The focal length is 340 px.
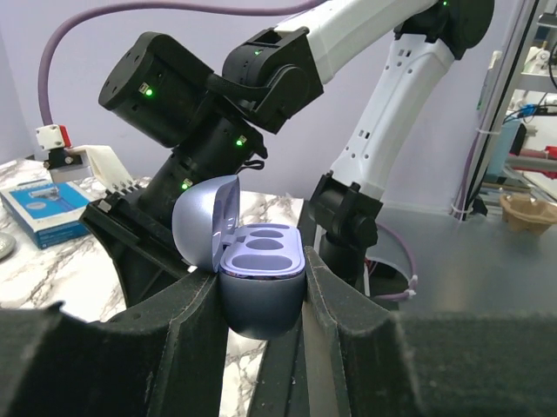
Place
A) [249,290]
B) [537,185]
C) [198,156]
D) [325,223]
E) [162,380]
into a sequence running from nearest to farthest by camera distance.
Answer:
[162,380]
[249,290]
[198,156]
[325,223]
[537,185]

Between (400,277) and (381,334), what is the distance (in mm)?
520

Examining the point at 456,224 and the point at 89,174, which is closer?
the point at 89,174

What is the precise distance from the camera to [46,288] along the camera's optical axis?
439mm

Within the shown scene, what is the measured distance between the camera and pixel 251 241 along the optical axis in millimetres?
124

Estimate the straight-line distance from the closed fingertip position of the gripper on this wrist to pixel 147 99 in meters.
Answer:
0.16

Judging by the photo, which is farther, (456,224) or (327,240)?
(456,224)

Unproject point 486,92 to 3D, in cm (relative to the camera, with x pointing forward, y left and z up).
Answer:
(61.8, -37.8, 22.0)

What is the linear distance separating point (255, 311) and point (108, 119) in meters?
0.82

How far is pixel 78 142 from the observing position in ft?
2.70

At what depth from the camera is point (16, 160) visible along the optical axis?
2.663 feet

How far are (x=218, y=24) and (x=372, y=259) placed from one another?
1.706ft

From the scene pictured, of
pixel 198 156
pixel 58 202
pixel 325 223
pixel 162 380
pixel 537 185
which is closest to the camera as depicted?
pixel 162 380

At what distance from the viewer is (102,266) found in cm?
48.9

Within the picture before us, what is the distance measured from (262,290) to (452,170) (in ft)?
2.33

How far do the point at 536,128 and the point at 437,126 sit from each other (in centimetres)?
75.1

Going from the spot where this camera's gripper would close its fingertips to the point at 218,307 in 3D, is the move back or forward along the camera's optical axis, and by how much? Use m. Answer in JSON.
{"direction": "back", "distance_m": 0.039}

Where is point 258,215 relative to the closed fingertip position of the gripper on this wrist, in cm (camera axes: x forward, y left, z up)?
(51.0, 3.6, 1.2)

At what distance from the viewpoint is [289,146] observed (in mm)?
741

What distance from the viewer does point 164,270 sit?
0.929 feet

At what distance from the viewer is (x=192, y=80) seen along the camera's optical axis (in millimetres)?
253

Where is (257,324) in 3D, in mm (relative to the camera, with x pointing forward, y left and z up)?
(100, 7, -33)

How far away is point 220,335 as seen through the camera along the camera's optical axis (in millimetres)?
117

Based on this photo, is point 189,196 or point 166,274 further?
point 166,274

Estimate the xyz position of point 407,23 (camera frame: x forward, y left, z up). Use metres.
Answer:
(0.391, -0.147, 0.220)

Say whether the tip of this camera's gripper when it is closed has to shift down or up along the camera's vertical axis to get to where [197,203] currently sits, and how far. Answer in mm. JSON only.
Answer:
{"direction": "up", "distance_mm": 21}
